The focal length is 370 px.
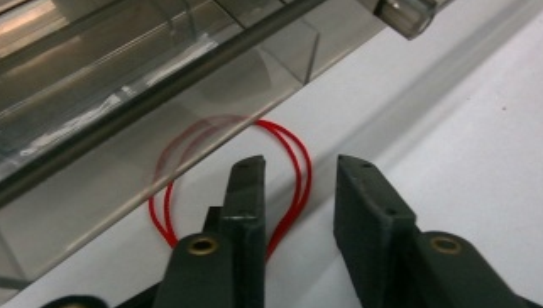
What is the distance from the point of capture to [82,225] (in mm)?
68

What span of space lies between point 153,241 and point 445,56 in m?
0.131

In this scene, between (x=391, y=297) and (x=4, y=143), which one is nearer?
(x=391, y=297)

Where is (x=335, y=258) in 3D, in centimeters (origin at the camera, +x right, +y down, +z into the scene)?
(2.0, 3.3, 11.4)

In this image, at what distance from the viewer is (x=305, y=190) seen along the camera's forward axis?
121mm

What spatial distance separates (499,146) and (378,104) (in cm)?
4.5

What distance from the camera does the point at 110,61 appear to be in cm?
13.8

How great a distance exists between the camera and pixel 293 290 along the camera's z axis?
110 mm

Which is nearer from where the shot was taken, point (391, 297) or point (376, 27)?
point (391, 297)

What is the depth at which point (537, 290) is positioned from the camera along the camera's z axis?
0.358ft

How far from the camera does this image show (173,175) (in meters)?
0.080

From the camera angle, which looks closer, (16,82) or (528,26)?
(16,82)

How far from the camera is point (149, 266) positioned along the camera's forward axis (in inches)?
4.43

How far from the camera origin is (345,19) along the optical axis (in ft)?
0.262

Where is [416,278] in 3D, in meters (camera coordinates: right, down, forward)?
(0.025, 0.022, 0.064)

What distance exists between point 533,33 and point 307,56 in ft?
0.424

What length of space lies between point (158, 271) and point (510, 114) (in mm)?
136
